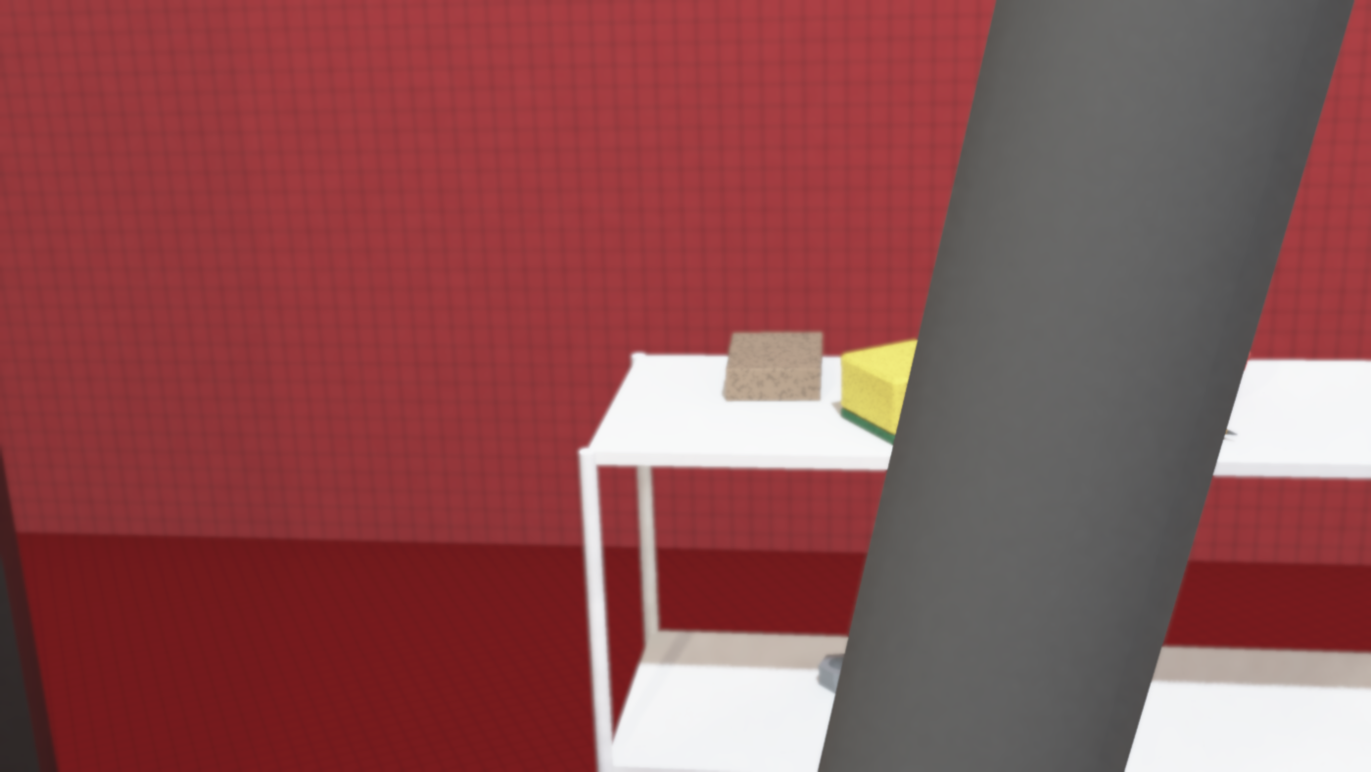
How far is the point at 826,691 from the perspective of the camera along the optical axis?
104.3cm

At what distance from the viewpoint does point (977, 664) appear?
23.4cm

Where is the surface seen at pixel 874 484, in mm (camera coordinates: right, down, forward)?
(342, 178, 3055)

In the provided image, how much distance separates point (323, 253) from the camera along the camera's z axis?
3058 mm

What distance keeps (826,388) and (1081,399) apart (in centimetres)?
77.4

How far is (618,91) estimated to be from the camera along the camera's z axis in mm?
2889

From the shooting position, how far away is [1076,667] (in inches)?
9.15

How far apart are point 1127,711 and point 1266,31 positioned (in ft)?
0.317

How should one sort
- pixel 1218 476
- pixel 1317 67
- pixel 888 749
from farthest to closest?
pixel 1218 476 → pixel 888 749 → pixel 1317 67

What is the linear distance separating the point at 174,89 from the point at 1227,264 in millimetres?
2990

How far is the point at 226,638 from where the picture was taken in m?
2.863

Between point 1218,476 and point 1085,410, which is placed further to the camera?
point 1218,476

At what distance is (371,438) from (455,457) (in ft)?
0.535

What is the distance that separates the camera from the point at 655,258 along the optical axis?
2.975 metres

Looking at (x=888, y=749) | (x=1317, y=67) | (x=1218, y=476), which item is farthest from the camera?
(x=1218, y=476)

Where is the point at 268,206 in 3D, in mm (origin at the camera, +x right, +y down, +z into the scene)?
(-749, -323, 3043)

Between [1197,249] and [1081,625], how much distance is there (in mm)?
53

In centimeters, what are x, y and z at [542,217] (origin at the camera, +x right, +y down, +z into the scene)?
(-25.3, -29.6, 298.0)

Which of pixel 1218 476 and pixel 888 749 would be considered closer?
pixel 888 749

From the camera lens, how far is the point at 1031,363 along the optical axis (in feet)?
0.727

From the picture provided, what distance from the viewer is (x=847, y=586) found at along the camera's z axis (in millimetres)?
2968
